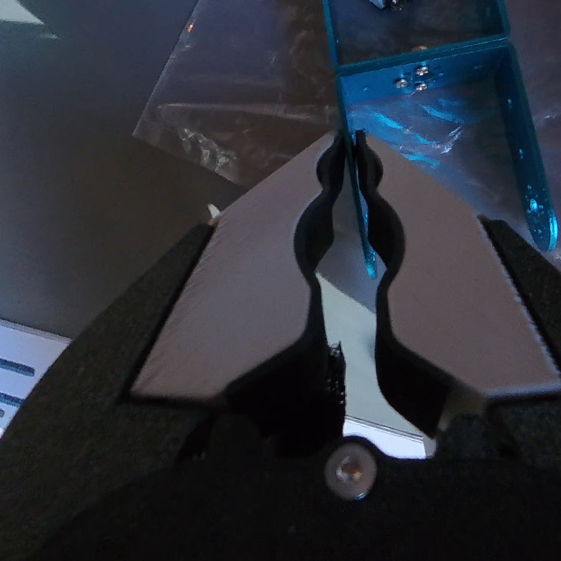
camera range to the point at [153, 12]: 17.7 centimeters
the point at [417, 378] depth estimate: 7.2 centimeters
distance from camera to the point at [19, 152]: 19.8 centimeters
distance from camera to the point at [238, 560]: 5.3 centimeters
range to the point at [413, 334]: 7.3 centimeters
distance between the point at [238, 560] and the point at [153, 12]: 19.0 centimeters
